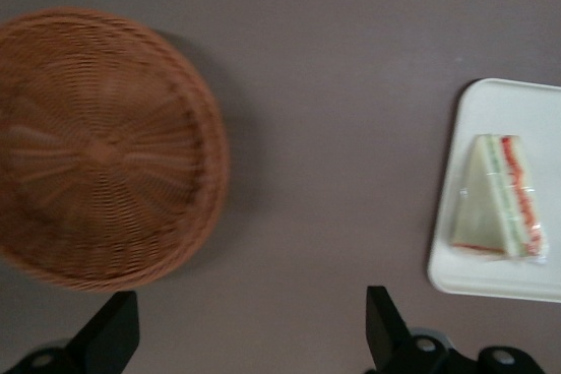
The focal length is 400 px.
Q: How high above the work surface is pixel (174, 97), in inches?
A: Approximately 0.8 inches.
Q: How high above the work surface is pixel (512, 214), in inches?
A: Approximately 3.2 inches.
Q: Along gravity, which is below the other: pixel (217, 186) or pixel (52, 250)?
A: Pixel (52, 250).
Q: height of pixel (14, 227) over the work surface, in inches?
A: Approximately 1.3 inches.
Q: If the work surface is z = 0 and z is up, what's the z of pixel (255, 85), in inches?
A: Approximately 0.0 inches.
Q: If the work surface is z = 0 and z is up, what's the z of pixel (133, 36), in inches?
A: Approximately 2.4 inches.
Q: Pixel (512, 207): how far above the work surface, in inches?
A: Approximately 2.9 inches.
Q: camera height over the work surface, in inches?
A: Approximately 17.8 inches.
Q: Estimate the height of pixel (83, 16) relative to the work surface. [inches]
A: Approximately 2.3 inches.
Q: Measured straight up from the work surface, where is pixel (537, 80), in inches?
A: Approximately 0.0 inches.
